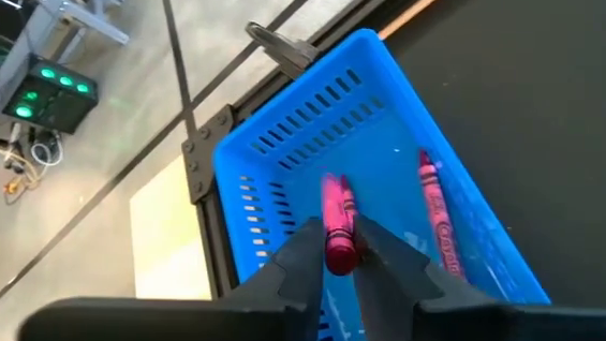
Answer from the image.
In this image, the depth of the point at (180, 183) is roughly 32.1cm.
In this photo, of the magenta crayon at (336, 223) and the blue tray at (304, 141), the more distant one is the blue tray.
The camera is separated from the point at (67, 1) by 223.6cm.
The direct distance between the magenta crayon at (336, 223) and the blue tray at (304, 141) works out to 12.3cm.
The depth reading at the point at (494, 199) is 16.8cm.
